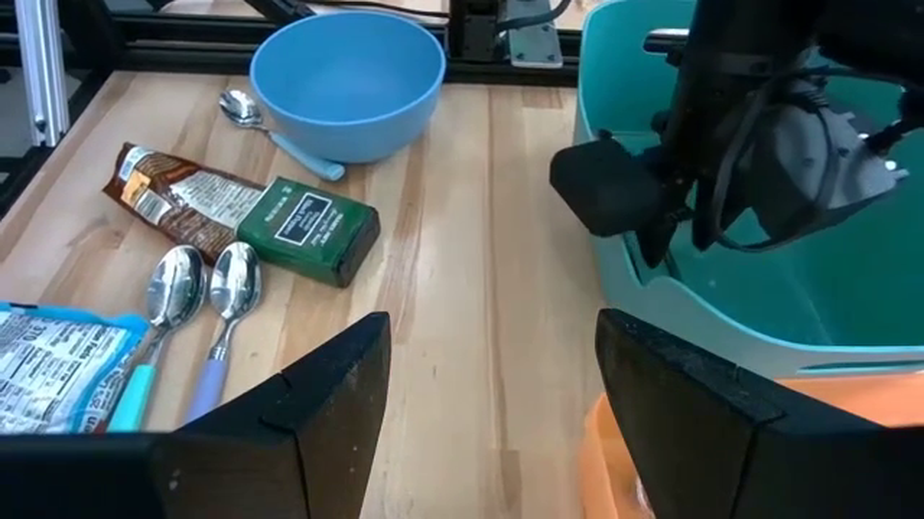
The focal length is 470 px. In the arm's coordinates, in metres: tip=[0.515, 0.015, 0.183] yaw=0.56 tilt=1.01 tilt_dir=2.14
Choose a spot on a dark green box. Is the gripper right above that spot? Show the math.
Dark green box: pixel (308, 228)
Going straight down, the gripper lands at: (483, 497)
Error right in the picture ≈ -0.116 m
Error up in the picture ≈ 0.161 m
Picture right, in the arm's axes = (cos(yaw), sin(yaw)) = (cos(0.56), sin(0.56)) = (0.847, 0.531)
Picture up, in the arm's axes = (-sin(yaw), cos(yaw)) = (-0.531, 0.847)
Move = error right * picture right + error up * picture up = -0.116 * (0.847, 0.531) + 0.161 * (-0.531, 0.847) = (-0.184, 0.075) m
Target = tip + move = (0.515, 0.015) + (-0.184, 0.075) = (0.331, 0.090) m
Distance to move = sqrt((-0.184)^2 + 0.075^2) = 0.199 m
Lined up (within 0.02 m)? 0.199 >= 0.02, so no
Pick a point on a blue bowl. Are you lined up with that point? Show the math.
Blue bowl: pixel (350, 80)
Going straight down, the gripper lands at: (483, 497)
Error right in the picture ≈ -0.112 m
Error up in the picture ≈ 0.332 m
Picture right, in the arm's axes = (cos(yaw), sin(yaw)) = (cos(0.56), sin(0.56)) = (0.847, 0.531)
Picture up, in the arm's axes = (-sin(yaw), cos(yaw)) = (-0.531, 0.847)
Move = error right * picture right + error up * picture up = -0.112 * (0.847, 0.531) + 0.332 * (-0.531, 0.847) = (-0.271, 0.222) m
Target = tip + move = (0.515, 0.015) + (-0.271, 0.222) = (0.244, 0.237) m
Distance to move = sqrt((-0.271)^2 + 0.222^2) = 0.350 m
Lined up (within 0.02 m)? 0.350 >= 0.02, so no
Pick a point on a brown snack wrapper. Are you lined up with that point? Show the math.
Brown snack wrapper: pixel (172, 188)
Going straight down, the gripper lands at: (483, 497)
Error right in the picture ≈ -0.226 m
Error up in the picture ≈ 0.200 m
Picture right, in the arm's axes = (cos(yaw), sin(yaw)) = (cos(0.56), sin(0.56)) = (0.847, 0.531)
Picture up, in the arm's axes = (-sin(yaw), cos(yaw)) = (-0.531, 0.847)
Move = error right * picture right + error up * picture up = -0.226 * (0.847, 0.531) + 0.200 * (-0.531, 0.847) = (-0.298, 0.049) m
Target = tip + move = (0.515, 0.015) + (-0.298, 0.049) = (0.217, 0.064) m
Distance to move = sqrt((-0.298)^2 + 0.049^2) = 0.302 m
Lined up (within 0.02 m)? 0.302 >= 0.02, so no
